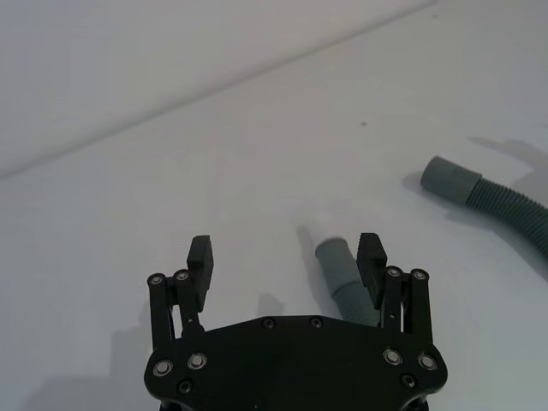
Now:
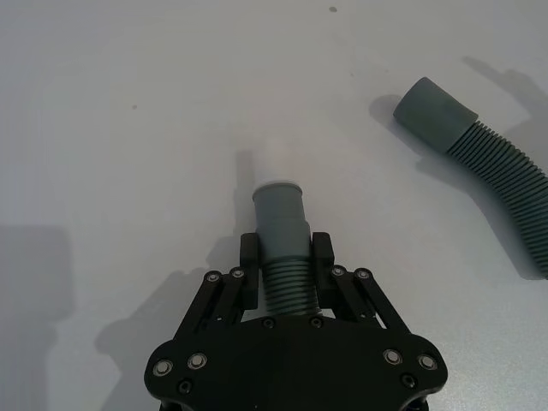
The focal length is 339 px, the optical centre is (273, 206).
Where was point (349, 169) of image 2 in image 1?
[395, 225]
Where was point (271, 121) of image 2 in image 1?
[335, 200]
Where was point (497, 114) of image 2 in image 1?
[505, 172]
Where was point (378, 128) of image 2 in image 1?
[411, 195]
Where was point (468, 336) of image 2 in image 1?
[515, 336]
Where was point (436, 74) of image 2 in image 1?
[448, 152]
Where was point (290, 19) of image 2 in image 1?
[336, 135]
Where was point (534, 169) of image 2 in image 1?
[534, 203]
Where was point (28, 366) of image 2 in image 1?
hidden
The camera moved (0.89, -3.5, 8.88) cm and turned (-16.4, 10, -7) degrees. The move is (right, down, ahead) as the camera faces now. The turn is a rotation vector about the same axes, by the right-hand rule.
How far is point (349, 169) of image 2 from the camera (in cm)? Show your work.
Match in image 1: (395, 225)
Lens distortion: small
Without the rotation = (395, 225) rotated by (16.4, -10, 7) degrees = (336, 139)
Shift in y = 139 − 169 = -30 px
Pixels from centre = 139 − 206 = -67 px
Depth = (focal length × move down − pixels from centre × move ahead) ÷ shift = (339 × (-3.5) − (-67) × 8.88) ÷ (-30) = (-1186.5 − (-594.96)) ÷ (-30) = -591.54 ÷ (-30) = 19.7 cm
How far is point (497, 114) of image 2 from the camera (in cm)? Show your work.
Match in image 1: (505, 172)
Lens distortion: small
Without the rotation = (505, 172) rotated by (16.4, -10, 7) degrees = (445, 102)
Shift in x = 445 − 497 = -52 px
Pixels from centre = 445 − 273 = 172 px
Depth = (focal length × move right − pixels from centre × move ahead) ÷ shift = (339 × 0.89 − 172 × 8.88) ÷ (-52) = (301.71 − 1527.36) ÷ (-52) = -1225.65 ÷ (-52) = 23.6 cm
